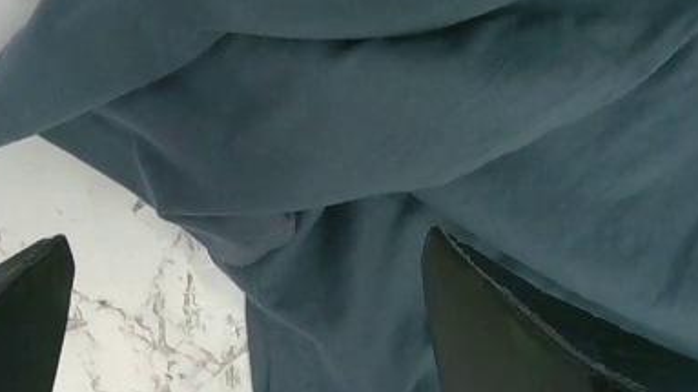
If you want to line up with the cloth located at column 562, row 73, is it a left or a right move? right
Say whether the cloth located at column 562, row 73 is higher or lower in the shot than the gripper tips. higher
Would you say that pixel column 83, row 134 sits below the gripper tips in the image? no
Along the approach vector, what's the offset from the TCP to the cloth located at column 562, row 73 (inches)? 3
